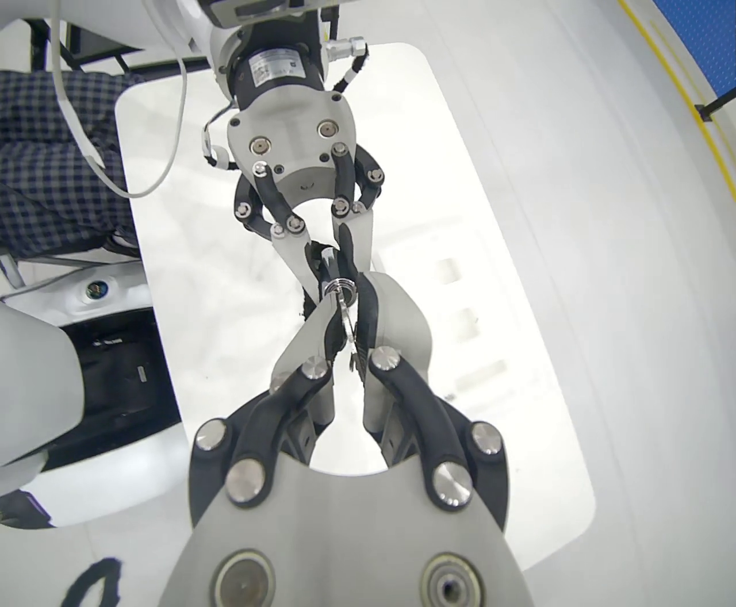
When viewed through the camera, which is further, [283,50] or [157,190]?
[157,190]

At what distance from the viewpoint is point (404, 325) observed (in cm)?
9.9

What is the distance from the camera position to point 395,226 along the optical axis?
1.583 ft

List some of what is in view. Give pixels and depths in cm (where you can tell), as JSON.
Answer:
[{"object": "white moulded tray", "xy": [506, 300], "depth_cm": 47.0}, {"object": "keyhole", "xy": [336, 285]}]

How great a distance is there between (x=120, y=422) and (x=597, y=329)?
1.799m

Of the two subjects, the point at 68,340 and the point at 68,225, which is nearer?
the point at 68,340

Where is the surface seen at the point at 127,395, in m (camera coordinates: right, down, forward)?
(-0.580, 0.264, 0.661)

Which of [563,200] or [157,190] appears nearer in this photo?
[157,190]

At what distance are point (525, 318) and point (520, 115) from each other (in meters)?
1.416

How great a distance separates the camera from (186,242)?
42.8cm

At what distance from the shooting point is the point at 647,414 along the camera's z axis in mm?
1156

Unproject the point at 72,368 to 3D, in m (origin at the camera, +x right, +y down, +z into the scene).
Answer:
(-0.395, 0.107, 0.353)

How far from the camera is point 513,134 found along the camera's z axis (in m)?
1.328

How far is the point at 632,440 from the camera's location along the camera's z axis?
1123 mm

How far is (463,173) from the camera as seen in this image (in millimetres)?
514

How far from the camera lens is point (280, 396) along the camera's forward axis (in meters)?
0.077

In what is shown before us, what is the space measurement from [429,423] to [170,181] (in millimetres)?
538

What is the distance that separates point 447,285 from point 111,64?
1.640 metres
